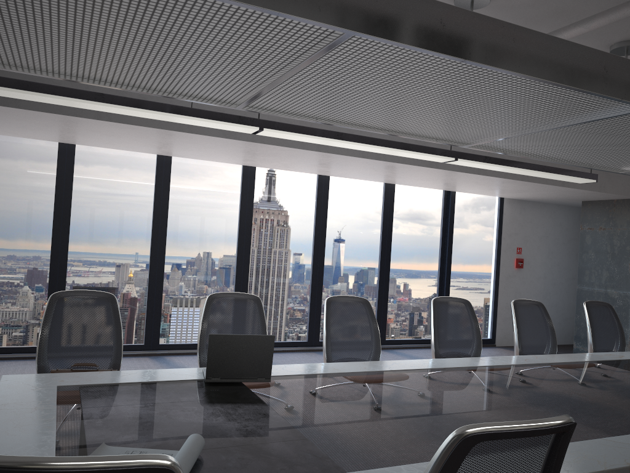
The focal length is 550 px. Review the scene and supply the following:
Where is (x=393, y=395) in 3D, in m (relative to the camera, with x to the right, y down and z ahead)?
(0.43, 0.88, 3.01)

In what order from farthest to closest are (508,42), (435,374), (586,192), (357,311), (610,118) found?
(586,192) > (357,311) > (435,374) > (610,118) > (508,42)

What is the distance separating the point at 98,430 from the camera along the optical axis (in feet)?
7.25

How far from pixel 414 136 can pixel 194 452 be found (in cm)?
247

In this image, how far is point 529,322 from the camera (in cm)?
494

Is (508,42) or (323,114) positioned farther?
(323,114)

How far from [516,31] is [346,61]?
2.26 feet

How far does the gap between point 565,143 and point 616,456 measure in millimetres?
2033

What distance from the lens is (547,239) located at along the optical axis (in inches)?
388

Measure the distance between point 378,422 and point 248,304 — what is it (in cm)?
163

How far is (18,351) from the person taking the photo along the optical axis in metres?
6.38

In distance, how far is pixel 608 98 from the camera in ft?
8.06

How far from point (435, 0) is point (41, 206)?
5807 mm

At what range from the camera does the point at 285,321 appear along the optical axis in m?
7.82

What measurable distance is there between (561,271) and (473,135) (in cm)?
751

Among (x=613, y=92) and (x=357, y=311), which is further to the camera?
(x=357, y=311)

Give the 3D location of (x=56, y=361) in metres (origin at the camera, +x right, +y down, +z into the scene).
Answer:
(-1.54, 0.74, 3.26)

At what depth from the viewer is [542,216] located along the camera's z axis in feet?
32.1

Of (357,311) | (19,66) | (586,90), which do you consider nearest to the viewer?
(586,90)

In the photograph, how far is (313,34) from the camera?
1981mm

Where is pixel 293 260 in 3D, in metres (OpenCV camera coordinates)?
(-0.31, 0.35, 7.86)

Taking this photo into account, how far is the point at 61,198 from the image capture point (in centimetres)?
655

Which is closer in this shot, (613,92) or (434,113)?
(613,92)
